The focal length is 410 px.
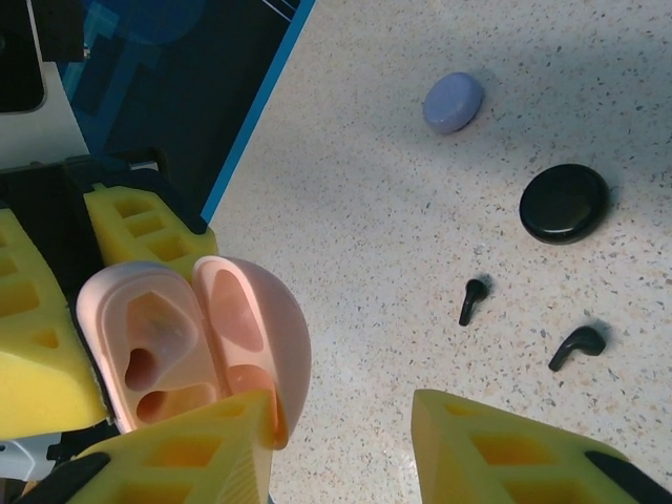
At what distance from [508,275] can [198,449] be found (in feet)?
0.788

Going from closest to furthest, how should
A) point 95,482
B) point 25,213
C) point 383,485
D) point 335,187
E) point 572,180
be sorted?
point 95,482, point 25,213, point 572,180, point 383,485, point 335,187

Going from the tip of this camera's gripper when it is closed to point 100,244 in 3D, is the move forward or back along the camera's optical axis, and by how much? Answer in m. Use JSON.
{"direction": "forward", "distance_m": 0.030}

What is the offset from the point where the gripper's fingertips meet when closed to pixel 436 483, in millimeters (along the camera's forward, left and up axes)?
(-20, -16, -6)

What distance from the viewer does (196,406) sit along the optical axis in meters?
0.094

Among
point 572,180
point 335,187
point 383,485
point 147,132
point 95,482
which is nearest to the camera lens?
point 95,482

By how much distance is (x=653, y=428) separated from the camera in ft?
0.635

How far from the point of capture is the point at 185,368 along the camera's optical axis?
9.0cm

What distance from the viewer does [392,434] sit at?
0.976 feet

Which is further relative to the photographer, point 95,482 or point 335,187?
point 335,187

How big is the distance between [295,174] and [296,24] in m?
0.308

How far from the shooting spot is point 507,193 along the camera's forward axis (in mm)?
286

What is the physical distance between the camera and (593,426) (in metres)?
0.211

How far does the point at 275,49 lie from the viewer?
26.83 inches

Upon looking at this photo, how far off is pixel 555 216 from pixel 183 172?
60.0 centimetres

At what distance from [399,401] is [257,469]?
0.243 m

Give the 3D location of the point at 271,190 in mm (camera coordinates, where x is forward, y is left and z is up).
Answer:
(538, 86, 86)

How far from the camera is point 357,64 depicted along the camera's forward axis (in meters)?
0.474

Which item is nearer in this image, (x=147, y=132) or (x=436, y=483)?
(x=436, y=483)

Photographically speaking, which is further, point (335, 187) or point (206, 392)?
point (335, 187)

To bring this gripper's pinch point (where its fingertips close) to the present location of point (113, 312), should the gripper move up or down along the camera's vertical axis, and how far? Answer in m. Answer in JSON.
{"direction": "up", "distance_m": 0.024}

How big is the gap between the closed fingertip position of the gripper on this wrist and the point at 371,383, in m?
0.243

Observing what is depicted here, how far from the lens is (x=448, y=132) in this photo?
341mm

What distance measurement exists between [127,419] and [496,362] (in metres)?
0.228

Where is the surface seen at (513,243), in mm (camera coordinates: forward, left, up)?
(272, -117, 9)

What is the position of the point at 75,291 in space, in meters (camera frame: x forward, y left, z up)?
(0.145, 0.093, -0.012)

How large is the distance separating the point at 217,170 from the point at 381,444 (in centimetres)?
55.6
